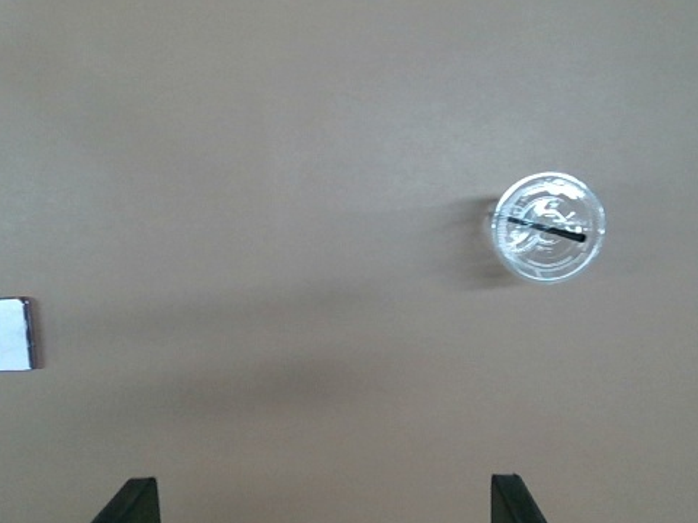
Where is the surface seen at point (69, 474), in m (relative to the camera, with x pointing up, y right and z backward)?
(-0.260, -0.342, -0.682)

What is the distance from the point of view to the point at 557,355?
2.082ft

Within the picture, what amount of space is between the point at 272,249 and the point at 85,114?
0.851ft

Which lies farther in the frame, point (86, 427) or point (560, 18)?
point (86, 427)

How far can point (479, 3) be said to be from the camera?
23.85 inches

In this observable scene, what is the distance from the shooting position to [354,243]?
63.7cm

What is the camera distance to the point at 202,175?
64.0cm

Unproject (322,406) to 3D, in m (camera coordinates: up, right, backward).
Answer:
(-0.170, -0.031, -0.656)

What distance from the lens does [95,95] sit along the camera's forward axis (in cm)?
63.9

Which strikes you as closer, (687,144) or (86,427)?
(687,144)

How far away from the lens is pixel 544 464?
647 millimetres

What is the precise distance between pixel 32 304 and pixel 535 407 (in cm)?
60.1

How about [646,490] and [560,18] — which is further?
[646,490]

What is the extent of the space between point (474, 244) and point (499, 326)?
98 millimetres

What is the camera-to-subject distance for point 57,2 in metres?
0.632

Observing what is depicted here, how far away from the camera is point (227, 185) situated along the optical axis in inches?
25.17

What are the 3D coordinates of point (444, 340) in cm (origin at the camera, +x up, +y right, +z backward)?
(-9.1, 10.9, -64.1)

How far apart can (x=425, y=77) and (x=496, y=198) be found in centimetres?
15.3

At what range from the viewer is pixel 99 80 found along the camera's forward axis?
0.637 metres

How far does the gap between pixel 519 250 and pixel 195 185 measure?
362mm

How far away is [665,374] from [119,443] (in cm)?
64.7
